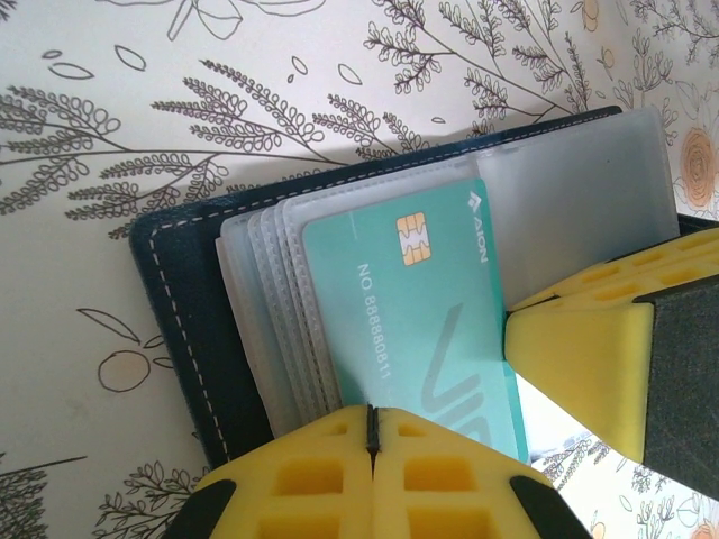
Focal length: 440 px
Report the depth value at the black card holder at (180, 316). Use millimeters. About 80 mm
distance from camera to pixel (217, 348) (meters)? About 0.084 m
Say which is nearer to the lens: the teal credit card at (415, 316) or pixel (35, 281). Pixel (35, 281)
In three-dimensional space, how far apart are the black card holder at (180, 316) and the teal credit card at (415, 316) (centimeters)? About 5.0 cm
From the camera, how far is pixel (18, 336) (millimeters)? About 72 mm
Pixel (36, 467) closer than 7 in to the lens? Yes
